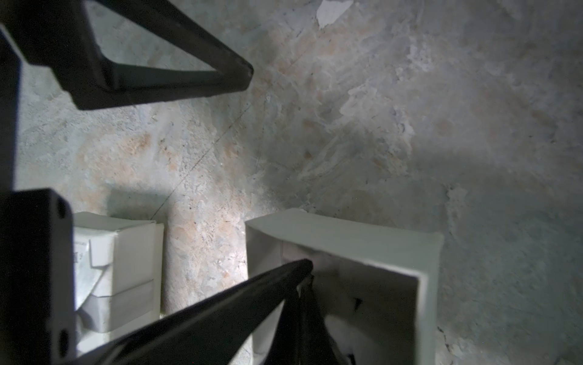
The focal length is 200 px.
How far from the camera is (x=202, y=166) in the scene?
5.75 inches

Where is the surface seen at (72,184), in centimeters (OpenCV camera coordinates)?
(-20.5, 0.3, 18.7)

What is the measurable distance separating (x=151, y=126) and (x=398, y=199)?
0.183m

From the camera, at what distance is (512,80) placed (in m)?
0.098

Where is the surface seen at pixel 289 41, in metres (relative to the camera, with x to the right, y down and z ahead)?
(-0.004, -0.082, 0.129)

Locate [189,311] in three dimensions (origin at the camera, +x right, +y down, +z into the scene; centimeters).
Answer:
(-2.7, 3.0, 5.1)

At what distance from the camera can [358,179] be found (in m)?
0.117

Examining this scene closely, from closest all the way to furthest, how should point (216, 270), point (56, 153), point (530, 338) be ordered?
point (530, 338) → point (216, 270) → point (56, 153)

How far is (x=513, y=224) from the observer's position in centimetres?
9.7

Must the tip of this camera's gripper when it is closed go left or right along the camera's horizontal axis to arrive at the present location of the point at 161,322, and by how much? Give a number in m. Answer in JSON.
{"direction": "left", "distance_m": 0.032}

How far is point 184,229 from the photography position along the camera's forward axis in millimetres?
150

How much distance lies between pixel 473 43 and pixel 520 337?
13.4 centimetres

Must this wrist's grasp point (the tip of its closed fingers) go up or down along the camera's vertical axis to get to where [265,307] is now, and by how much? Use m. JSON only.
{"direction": "up", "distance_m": 0.018}

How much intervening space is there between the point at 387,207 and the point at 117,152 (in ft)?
0.694

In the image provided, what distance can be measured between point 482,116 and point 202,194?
0.169 m

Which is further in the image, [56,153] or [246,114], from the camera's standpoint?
[56,153]

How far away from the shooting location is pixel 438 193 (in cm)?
10.6

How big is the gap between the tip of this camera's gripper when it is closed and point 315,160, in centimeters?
6.9

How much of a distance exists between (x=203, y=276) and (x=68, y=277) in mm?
82

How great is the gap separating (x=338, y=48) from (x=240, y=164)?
89 millimetres

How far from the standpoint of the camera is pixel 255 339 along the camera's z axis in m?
0.105

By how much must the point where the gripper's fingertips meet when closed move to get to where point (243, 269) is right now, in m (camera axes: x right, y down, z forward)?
(-0.036, 0.005, 0.041)

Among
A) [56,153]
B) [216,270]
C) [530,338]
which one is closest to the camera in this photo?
[530,338]

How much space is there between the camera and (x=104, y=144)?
0.176 meters

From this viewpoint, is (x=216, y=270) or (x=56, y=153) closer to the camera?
(x=216, y=270)

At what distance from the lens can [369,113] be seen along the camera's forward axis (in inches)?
4.55

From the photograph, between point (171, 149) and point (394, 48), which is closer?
point (394, 48)
